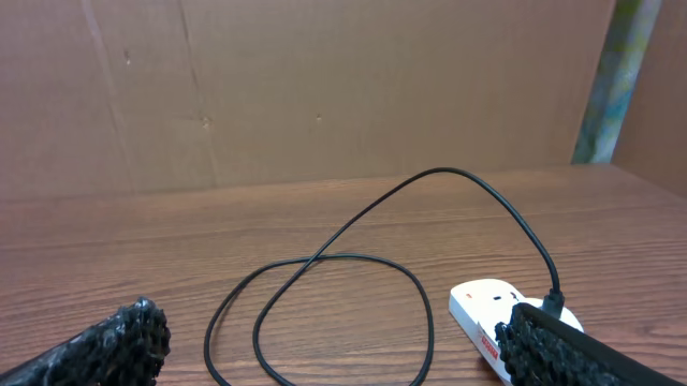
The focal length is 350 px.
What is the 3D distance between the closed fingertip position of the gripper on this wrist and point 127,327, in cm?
5.1

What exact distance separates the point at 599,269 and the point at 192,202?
0.58 m

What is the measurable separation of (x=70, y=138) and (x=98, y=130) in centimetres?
5.2

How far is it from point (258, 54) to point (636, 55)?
63.0 cm

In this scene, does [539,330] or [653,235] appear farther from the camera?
[653,235]

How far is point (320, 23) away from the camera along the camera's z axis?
1.774ft

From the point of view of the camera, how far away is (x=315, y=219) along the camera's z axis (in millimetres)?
515

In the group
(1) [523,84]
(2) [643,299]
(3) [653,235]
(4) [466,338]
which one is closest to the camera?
(4) [466,338]

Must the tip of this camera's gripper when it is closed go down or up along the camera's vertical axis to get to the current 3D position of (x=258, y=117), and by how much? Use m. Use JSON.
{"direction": "up", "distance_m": 0.161}

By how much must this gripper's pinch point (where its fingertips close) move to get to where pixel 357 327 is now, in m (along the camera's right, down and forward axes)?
(0.017, 0.094, 0.234)

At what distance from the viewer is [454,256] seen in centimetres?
42.1

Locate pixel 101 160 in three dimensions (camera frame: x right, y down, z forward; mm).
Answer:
(-419, -55, 606)

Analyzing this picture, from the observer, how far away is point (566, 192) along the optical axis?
56.0 cm

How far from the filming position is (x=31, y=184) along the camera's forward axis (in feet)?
2.02

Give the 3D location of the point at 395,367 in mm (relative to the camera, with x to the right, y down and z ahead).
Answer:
(46, 147, 290)

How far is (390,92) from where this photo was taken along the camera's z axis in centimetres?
58.9

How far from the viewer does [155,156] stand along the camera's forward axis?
0.61m

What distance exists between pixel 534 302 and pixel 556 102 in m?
0.48

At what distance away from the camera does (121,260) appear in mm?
442

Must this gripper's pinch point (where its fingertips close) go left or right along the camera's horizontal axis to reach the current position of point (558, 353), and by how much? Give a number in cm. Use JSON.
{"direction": "right", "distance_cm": 4.7}

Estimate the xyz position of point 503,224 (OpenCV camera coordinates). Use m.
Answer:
(0.227, 0.046, 0.481)

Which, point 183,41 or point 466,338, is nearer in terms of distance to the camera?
point 466,338

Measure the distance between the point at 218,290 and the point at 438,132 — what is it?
446mm

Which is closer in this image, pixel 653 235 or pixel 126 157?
pixel 653 235

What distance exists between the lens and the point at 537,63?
0.58m

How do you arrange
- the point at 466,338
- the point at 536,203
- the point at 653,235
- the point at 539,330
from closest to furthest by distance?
the point at 539,330 → the point at 466,338 → the point at 653,235 → the point at 536,203

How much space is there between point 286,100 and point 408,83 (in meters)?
0.21
